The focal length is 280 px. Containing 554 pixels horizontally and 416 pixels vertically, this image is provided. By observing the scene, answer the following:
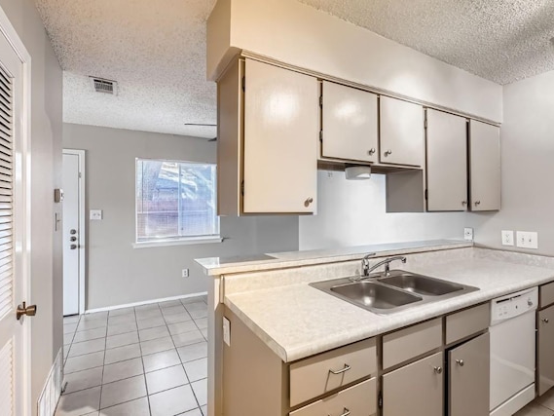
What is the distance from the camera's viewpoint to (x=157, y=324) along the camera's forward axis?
3.26 meters

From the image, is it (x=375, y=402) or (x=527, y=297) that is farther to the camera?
(x=527, y=297)

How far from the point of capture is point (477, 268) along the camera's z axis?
2226mm

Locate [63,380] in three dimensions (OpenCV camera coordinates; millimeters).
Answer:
(-1664, 1342, 2150)

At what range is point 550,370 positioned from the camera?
2070 mm

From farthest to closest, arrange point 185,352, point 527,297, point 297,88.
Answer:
point 185,352
point 527,297
point 297,88

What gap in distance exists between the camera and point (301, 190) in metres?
1.53

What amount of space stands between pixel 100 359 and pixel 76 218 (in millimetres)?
1847

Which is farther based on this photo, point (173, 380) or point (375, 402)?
point (173, 380)

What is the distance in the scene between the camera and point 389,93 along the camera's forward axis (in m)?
1.85

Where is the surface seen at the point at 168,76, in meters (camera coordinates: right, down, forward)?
(-0.88, -1.06, 2.26)

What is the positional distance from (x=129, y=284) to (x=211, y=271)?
2.99 meters

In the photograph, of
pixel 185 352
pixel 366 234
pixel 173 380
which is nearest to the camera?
pixel 173 380

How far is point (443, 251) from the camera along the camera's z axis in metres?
2.43

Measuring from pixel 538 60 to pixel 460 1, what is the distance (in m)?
1.13

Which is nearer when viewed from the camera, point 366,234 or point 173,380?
point 173,380

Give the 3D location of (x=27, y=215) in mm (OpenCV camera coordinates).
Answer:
(-1205, 37, 1326)

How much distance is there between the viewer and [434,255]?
236 centimetres

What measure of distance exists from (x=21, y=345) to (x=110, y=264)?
264 centimetres

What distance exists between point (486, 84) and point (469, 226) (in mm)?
1243

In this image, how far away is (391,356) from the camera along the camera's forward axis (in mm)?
1235

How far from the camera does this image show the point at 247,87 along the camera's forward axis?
1.38 metres

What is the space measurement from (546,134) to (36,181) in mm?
3507
